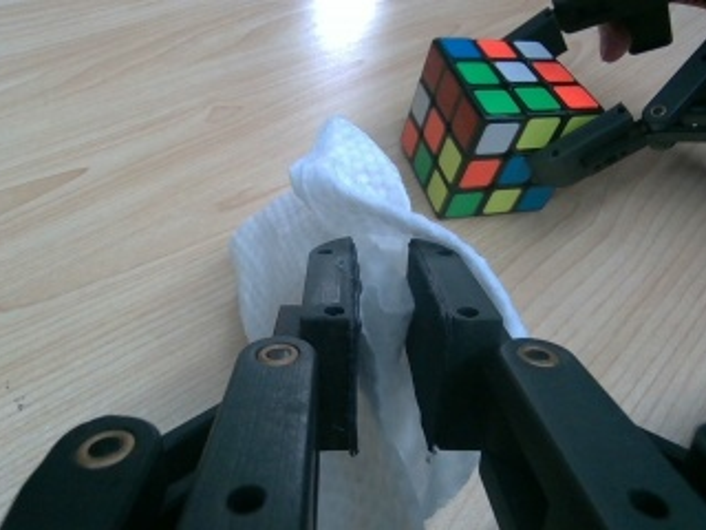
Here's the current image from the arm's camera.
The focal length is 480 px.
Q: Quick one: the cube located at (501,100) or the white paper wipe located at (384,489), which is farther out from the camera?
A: The cube.
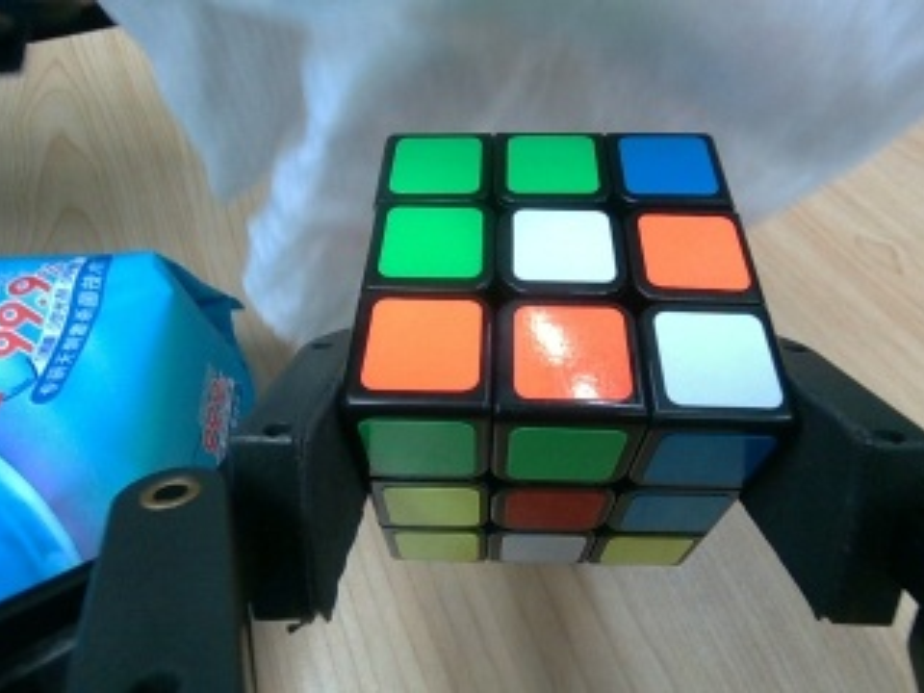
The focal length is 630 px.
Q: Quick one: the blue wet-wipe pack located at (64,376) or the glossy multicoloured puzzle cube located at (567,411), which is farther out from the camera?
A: The blue wet-wipe pack.
